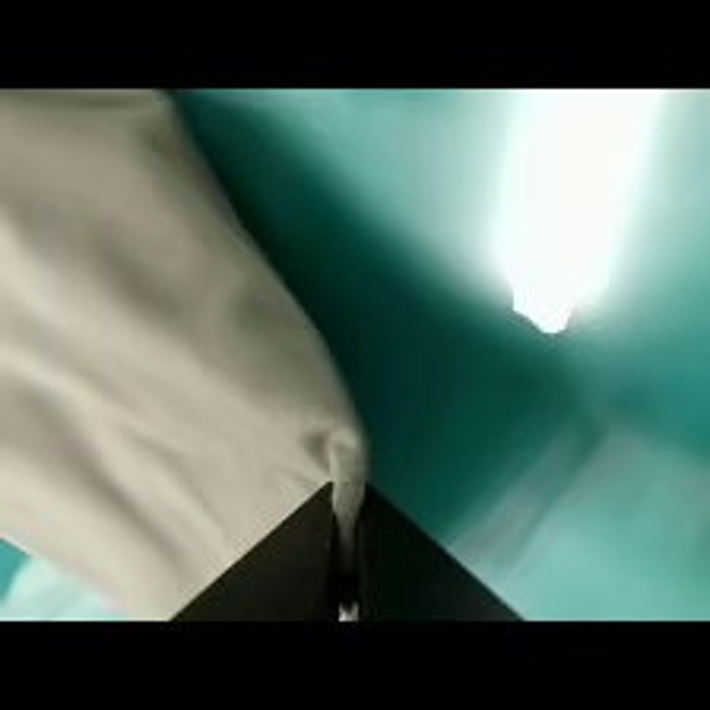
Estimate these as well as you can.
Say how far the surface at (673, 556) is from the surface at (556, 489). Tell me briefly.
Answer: About 0.028 m apart.
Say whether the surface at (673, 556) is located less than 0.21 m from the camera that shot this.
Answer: yep
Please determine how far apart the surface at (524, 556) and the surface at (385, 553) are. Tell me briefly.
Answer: About 0.078 m, straight-line.
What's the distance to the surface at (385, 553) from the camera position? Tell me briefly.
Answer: The depth is 0.125 m.
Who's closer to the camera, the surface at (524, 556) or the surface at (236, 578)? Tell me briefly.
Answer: That would be the surface at (236, 578).
